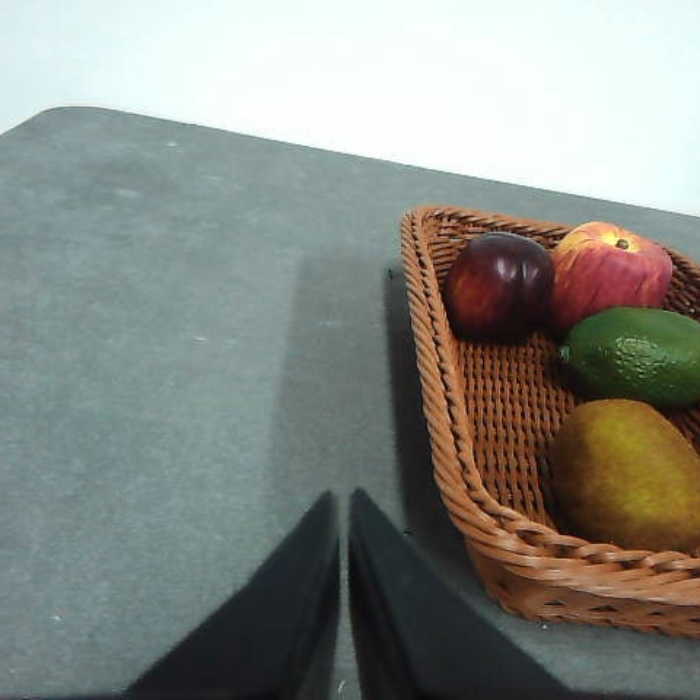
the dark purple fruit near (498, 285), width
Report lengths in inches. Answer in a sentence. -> The dark purple fruit near (498, 285) is approximately 2.4 inches in width.
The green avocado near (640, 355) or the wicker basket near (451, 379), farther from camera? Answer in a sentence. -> Depth comparison of the green avocado near (640, 355) and the wicker basket near (451, 379): the farther is the green avocado.
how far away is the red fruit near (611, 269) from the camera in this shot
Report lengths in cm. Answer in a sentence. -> From where the picture was taken, the red fruit near (611, 269) is about 38.0 centimeters away.
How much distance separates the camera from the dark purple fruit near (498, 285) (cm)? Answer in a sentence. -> The dark purple fruit near (498, 285) is at a depth of 37.2 centimeters.
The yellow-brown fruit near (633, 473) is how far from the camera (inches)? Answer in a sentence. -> The estimated depth of the yellow-brown fruit near (633, 473) from the camera is 10.1 inches.
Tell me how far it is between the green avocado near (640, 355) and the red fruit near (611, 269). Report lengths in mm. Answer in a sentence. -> As the crow flies, the green avocado near (640, 355) to the red fruit near (611, 269) is 64 millimeters.
